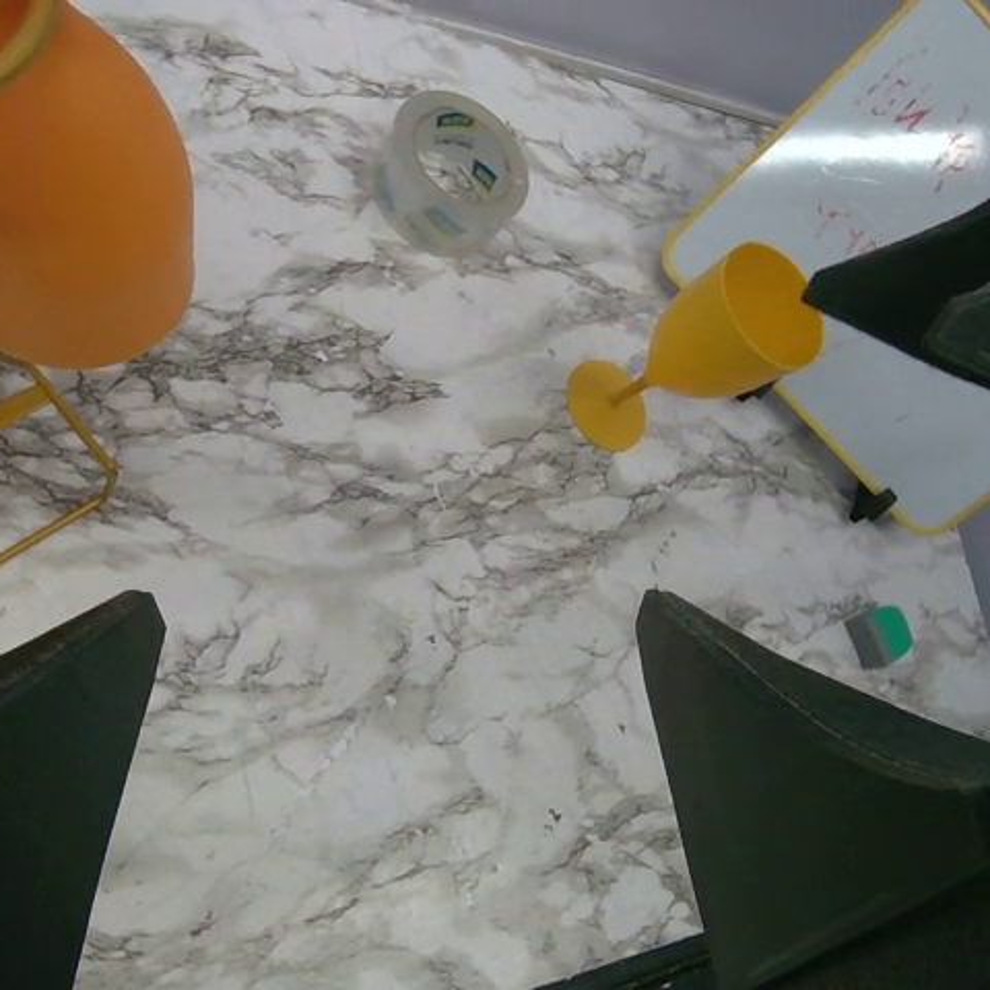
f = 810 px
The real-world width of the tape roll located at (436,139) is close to one hundred five millimetres.
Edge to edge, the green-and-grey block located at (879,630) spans fifty-two millimetres.
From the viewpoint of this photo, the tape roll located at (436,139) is six hundred millimetres away.
